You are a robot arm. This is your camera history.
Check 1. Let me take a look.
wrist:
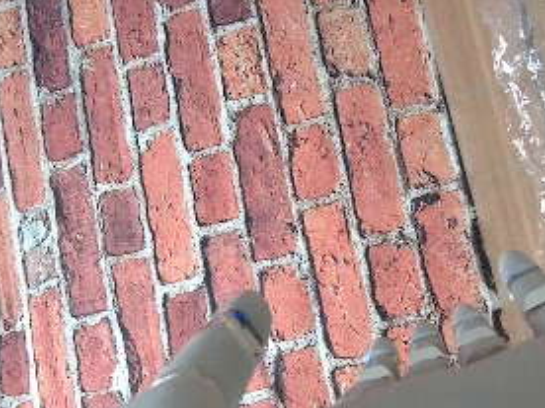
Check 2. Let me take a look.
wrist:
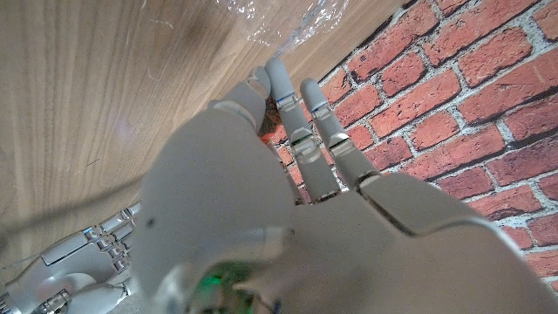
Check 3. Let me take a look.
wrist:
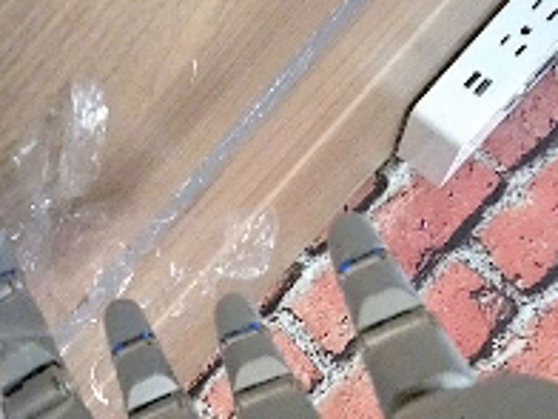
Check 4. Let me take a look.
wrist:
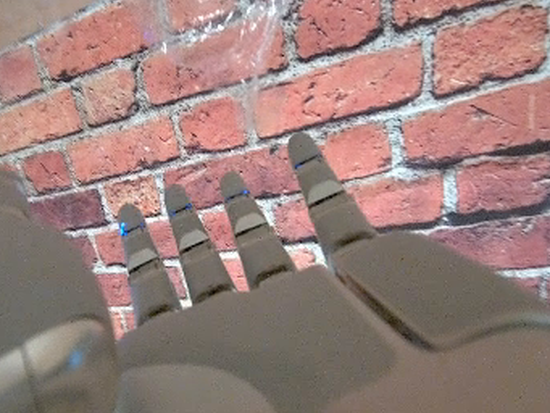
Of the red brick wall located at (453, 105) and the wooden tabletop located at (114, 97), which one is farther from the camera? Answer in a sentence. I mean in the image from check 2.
The more distant is the red brick wall.

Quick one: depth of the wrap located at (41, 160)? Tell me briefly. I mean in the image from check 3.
Roughly 6.7 inches.

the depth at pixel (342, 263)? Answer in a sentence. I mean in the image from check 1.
I'd say 20.9 inches.

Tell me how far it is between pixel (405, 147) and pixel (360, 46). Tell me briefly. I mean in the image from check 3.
Around 8.1 inches, point to point.

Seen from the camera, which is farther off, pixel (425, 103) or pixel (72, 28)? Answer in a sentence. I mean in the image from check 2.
Pixel (425, 103) is more distant.

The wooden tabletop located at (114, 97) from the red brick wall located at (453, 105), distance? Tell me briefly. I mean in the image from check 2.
Close to 23.0 inches.

